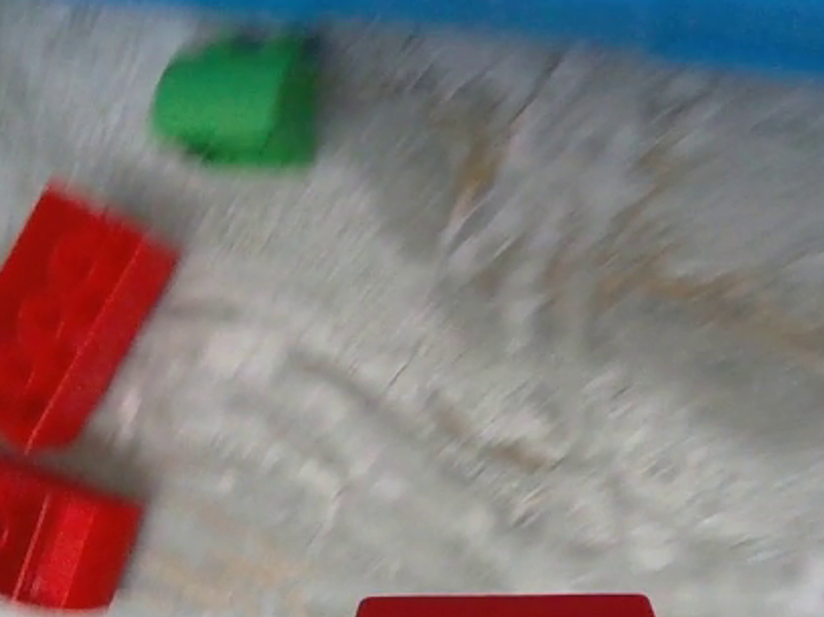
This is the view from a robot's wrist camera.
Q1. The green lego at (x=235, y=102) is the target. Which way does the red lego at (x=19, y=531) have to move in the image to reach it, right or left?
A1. right

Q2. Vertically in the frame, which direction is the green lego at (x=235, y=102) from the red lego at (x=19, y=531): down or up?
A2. up

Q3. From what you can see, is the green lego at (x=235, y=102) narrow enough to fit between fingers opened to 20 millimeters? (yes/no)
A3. no

